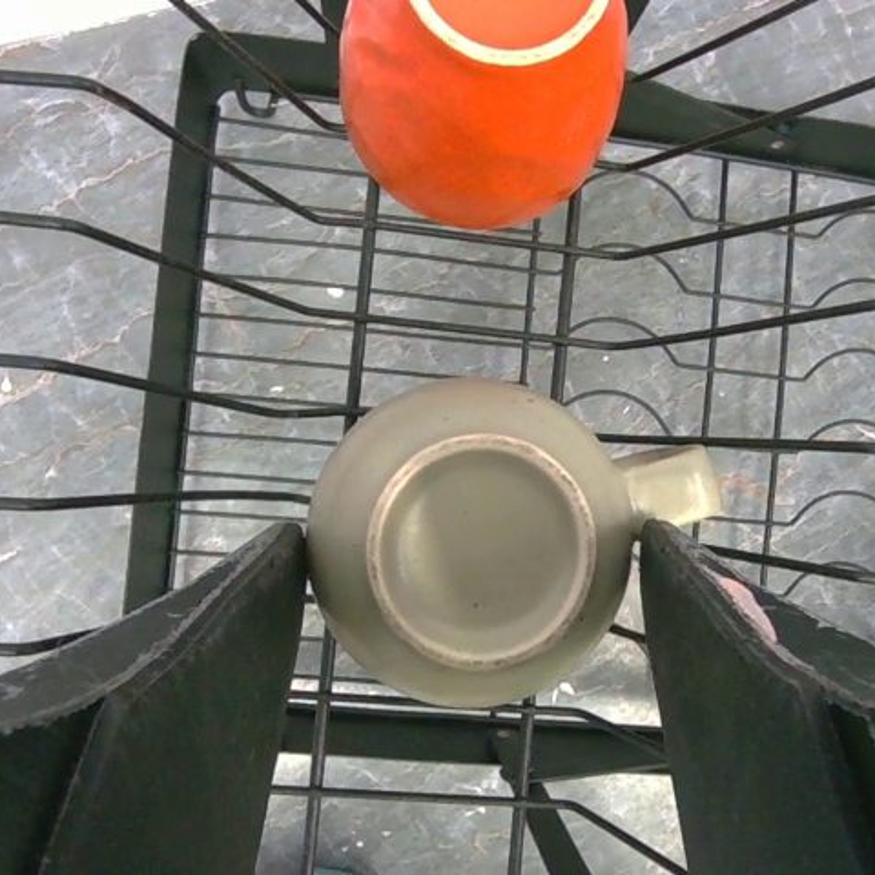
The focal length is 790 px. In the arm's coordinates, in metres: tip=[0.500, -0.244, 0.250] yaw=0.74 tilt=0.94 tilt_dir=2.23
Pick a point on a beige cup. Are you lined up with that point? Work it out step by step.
Beige cup: pixel (476, 514)
Spot straight below the gripper: (470, 538)
Error right in the image: about -0.001 m
Error up in the image: about 0.005 m
Image right, in the arm's axes = (cos(yaw), sin(yaw)) = (cos(0.74), sin(0.74)) = (0.738, 0.674)
Image up, in the arm's axes = (-sin(yaw), cos(yaw)) = (-0.674, 0.738)
Move = error right * image right + error up * image up = -0.001 * (0.738, 0.674) + 0.005 * (-0.674, 0.738) = (-0.004, 0.003) m
New position = tip + move = (0.500, -0.244) + (-0.004, 0.003) = (0.496, -0.241) m
Distance to move = sqrt((-0.004)^2 + 0.003^2) = 0.005 m
Lined up (within 0.02 m)? 0.005 < 0.02, so yes
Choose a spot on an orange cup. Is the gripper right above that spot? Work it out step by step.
Orange cup: pixel (482, 81)
Spot straight below the gripper: (470, 538)
Error right in the image: about 0.001 m
Error up in the image: about 0.081 m
Image right, in the arm's axes = (cos(yaw), sin(yaw)) = (cos(0.74), sin(0.74)) = (0.738, 0.674)
Image up, in the arm's axes = (-sin(yaw), cos(yaw)) = (-0.674, 0.738)
Move = error right * image right + error up * image up = 0.001 * (0.738, 0.674) + 0.081 * (-0.674, 0.738) = (-0.054, 0.060) m
New position = tip + move = (0.500, -0.244) + (-0.054, 0.060) = (0.446, -0.184) m
Distance to move = sqrt((-0.054)^2 + 0.060^2) = 0.081 m
Lined up (within 0.02 m)? 0.081 >= 0.02, so no
